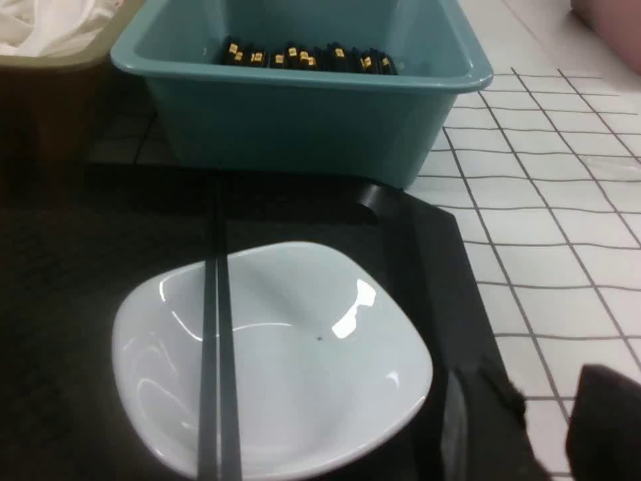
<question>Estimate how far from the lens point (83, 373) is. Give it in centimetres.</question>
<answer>27.7</answer>
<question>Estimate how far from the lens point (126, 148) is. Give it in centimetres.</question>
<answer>43.8</answer>
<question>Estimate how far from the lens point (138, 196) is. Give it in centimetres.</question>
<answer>39.2</answer>
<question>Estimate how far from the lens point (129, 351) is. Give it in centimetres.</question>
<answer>25.2</answer>
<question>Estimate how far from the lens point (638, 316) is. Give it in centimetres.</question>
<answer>33.5</answer>
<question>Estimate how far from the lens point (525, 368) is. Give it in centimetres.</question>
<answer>30.1</answer>
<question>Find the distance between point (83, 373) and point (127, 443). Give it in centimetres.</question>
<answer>4.6</answer>
